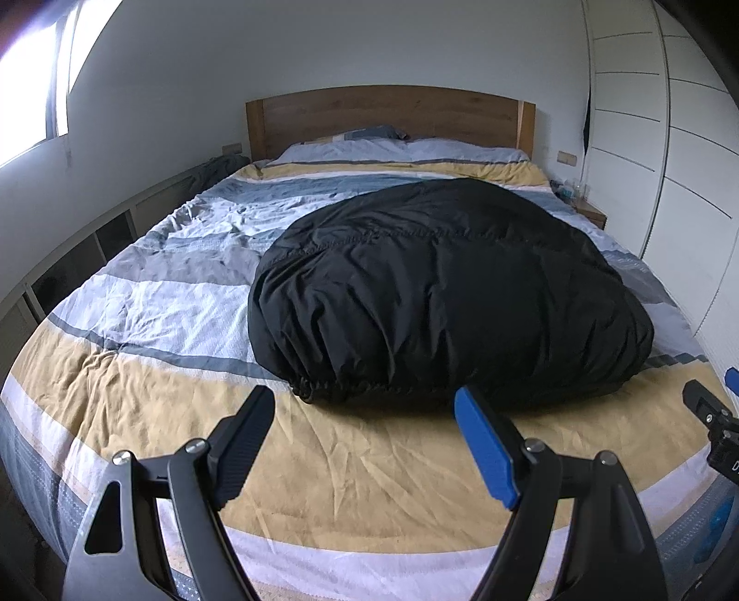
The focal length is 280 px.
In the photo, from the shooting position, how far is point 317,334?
246mm

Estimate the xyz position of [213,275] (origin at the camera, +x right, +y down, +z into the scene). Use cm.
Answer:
(-31.0, -7.3, 51.3)

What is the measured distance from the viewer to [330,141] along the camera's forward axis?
4.777 ft

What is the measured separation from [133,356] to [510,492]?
0.496 meters

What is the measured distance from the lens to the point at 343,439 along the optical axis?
0.258 metres

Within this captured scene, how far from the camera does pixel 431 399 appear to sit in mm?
254

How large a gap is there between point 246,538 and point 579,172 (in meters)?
2.429

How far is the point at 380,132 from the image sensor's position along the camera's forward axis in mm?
1423

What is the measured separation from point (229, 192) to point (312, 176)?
15.45 inches

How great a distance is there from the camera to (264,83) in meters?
1.327

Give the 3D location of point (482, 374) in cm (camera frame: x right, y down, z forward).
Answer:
(10.2, 5.4, 22.9)

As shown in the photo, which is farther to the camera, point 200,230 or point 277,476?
point 200,230

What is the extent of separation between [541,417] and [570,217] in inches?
36.66

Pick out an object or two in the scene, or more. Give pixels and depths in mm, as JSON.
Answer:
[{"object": "headboard", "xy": [388, 115], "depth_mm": 1421}, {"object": "padded jacket", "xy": [443, 296], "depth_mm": 239}]

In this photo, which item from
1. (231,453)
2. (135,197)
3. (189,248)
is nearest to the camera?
(231,453)

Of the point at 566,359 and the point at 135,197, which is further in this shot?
the point at 135,197

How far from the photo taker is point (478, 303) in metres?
0.234

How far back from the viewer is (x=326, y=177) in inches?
45.22
